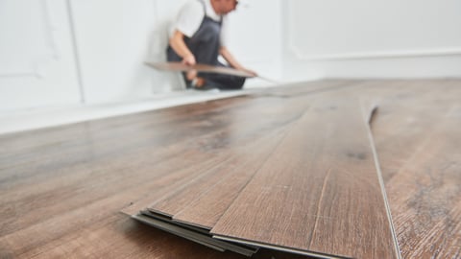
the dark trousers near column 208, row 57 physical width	43.4 cm.
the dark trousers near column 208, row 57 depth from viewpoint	404.8 cm.
